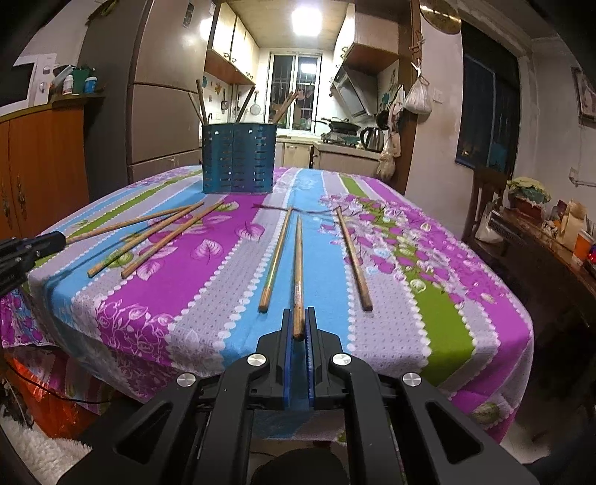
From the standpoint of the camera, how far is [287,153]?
9.256ft

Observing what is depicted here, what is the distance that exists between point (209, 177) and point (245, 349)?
0.378 m

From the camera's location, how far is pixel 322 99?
2.865 meters

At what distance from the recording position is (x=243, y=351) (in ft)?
0.412

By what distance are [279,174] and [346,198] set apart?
0.917 feet

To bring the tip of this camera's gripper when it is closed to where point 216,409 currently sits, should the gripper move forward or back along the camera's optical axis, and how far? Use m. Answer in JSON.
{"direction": "back", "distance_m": 0.079}

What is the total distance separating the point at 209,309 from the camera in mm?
152

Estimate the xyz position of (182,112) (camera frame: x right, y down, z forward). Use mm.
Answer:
(-587, -733, 909)

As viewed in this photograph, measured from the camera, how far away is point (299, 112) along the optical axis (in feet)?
10.124

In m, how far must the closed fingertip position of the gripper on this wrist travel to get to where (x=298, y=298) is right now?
0.029

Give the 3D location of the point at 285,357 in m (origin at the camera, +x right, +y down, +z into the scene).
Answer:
(-0.004, 0.040, 0.083)

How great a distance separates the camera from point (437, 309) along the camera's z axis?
165 millimetres

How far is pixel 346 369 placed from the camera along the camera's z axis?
0.070 metres

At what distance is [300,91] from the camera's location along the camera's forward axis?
9.408 feet

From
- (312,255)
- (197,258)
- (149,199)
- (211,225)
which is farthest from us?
(149,199)

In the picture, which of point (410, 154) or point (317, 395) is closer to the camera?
point (317, 395)

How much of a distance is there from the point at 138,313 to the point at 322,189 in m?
0.442

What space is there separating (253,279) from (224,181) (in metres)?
0.294

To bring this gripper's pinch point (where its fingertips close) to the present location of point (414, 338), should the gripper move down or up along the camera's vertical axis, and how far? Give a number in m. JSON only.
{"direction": "down", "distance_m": 0.022}

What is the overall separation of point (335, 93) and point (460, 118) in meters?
2.238

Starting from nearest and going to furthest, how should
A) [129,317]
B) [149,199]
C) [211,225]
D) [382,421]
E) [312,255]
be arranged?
1. [382,421]
2. [129,317]
3. [312,255]
4. [211,225]
5. [149,199]

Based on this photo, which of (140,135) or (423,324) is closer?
(423,324)

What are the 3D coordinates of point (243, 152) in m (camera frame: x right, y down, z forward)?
(-0.099, -0.188, 0.387)

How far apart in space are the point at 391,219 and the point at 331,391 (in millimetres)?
331

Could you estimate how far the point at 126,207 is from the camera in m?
0.344

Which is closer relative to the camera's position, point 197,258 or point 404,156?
point 197,258

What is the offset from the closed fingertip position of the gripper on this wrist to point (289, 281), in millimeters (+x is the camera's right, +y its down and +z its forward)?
(-7, -14, 62)
